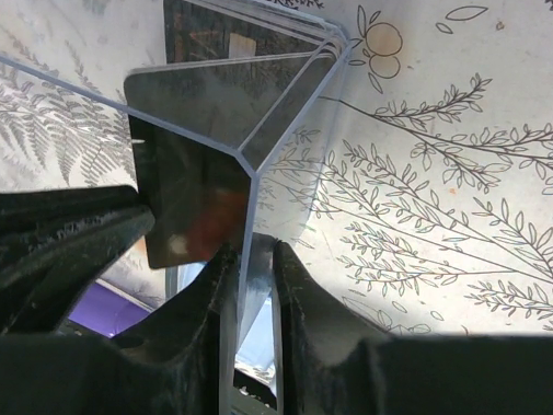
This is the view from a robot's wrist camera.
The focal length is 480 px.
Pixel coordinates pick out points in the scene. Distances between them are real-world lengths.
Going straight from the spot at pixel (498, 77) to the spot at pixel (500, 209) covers 4.5 centimeters.
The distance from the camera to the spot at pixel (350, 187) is 17.2 centimeters.
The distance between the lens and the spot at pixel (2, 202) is 11.0 centimeters.
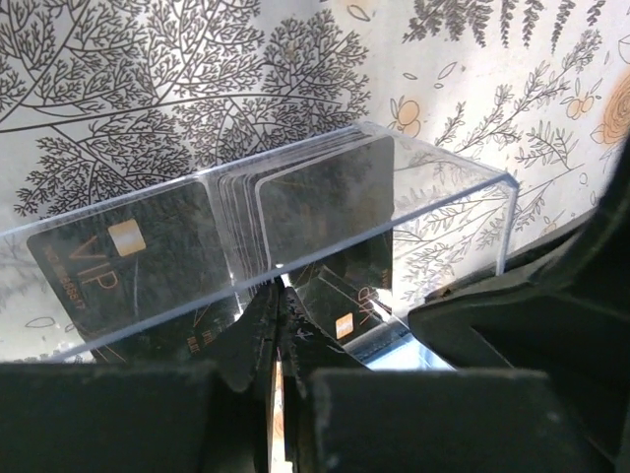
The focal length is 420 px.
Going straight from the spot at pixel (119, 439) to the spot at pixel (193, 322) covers 13.7 centimeters.
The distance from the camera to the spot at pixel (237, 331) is 9.9 centimeters.
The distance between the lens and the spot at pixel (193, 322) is 16.1 centimeters.
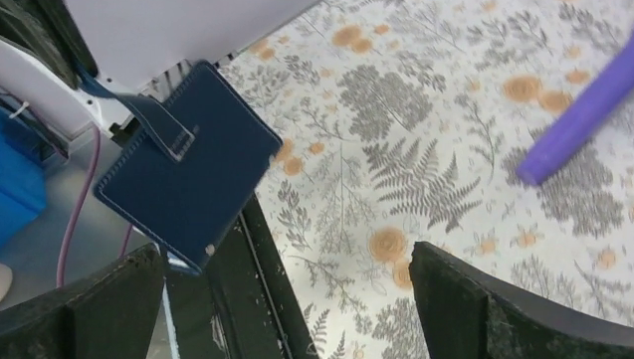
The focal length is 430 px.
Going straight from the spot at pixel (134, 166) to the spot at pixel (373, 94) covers 41.4 centimeters.
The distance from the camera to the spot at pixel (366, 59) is 63.3 centimeters.
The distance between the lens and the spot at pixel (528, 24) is 55.7 centimeters.
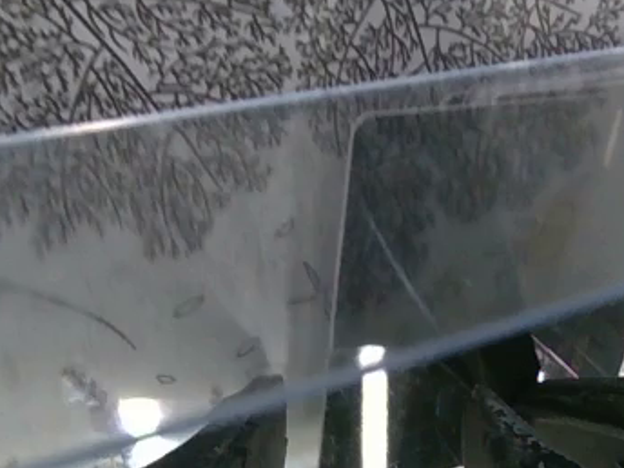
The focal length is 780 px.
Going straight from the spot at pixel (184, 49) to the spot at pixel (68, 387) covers 6.0 centimeters.
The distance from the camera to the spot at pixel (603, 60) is 14.9 centimeters.
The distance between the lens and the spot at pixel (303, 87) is 12.6 centimeters.
